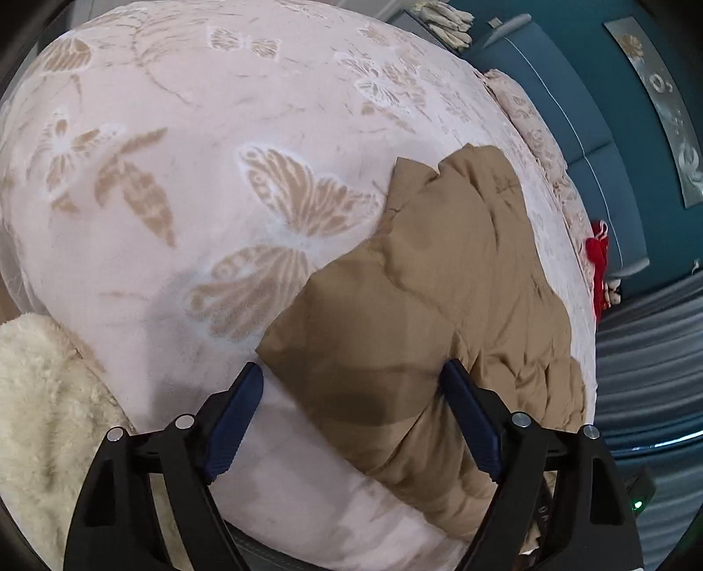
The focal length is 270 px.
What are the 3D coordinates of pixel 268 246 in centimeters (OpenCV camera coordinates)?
(-3.9, -2.3, 12.2)

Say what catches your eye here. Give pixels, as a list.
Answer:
- cream shaggy rug [48, 421]

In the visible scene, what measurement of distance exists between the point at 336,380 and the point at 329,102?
0.667 ft

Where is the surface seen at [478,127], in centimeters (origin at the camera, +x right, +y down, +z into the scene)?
(26.9, -36.0, 46.0)

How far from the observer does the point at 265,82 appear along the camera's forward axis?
0.143 m

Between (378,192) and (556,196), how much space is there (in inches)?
55.40

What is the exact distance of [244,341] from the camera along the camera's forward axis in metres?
0.107

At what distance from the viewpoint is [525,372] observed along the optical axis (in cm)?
16.8

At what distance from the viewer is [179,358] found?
0.292 ft

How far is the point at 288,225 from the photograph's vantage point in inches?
5.18

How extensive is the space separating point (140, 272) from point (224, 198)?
0.052m

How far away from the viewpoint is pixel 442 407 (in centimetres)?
11.3

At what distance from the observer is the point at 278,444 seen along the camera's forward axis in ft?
0.349

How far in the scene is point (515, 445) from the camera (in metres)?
0.061

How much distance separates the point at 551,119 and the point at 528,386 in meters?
1.740

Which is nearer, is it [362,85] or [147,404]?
[147,404]
